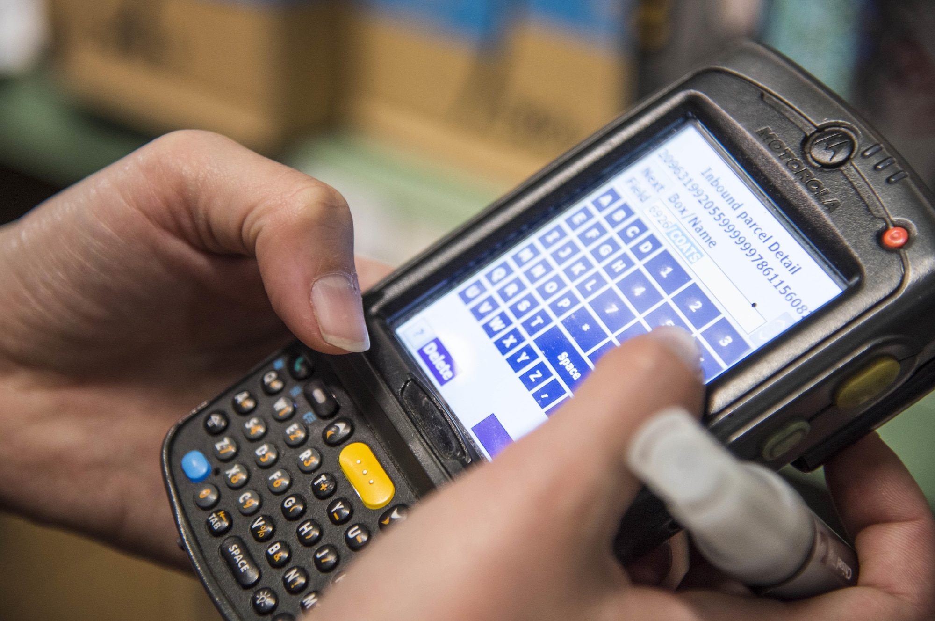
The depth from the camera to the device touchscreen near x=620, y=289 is 9 in.
